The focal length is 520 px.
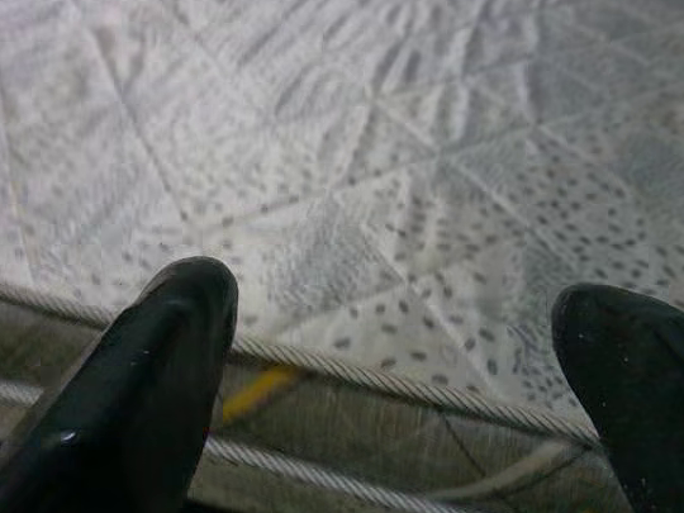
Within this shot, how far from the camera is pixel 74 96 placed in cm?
49.0

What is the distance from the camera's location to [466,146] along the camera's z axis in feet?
1.359

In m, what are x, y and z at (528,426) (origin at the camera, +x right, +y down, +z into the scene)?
(0.094, 0.085, 0.252)

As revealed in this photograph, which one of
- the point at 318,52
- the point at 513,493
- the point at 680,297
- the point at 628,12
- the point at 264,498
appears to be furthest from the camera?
the point at 628,12

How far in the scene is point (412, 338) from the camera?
0.287 m

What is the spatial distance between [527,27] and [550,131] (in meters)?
0.220

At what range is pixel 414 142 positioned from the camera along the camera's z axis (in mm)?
420

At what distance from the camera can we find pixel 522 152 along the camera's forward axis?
407 millimetres

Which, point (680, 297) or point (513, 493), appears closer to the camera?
point (513, 493)

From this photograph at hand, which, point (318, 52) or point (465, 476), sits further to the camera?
point (318, 52)

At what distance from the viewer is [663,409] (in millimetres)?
67

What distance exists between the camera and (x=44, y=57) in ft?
1.807

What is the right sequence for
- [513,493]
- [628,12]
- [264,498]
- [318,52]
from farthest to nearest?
[628,12], [318,52], [264,498], [513,493]

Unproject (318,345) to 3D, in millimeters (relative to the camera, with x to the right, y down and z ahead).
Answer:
(-13, 50, 287)

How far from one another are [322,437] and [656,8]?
26.16 inches

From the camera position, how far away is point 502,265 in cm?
32.3

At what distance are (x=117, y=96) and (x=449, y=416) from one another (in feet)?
1.367

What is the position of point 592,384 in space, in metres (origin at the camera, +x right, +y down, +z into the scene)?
(0.043, 0.022, 0.086)

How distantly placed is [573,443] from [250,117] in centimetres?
35.5

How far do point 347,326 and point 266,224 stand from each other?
0.102 meters

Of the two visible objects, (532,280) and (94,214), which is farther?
(94,214)

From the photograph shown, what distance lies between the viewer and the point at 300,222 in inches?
14.01

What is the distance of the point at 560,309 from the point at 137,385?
0.252ft
